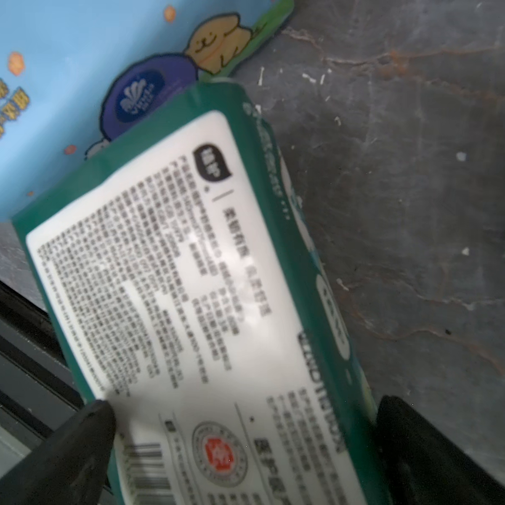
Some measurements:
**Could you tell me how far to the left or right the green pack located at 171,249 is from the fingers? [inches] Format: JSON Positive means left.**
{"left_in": 0.8}

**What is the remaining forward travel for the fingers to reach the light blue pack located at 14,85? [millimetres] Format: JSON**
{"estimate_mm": 34}

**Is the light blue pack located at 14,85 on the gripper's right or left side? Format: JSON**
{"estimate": "left"}

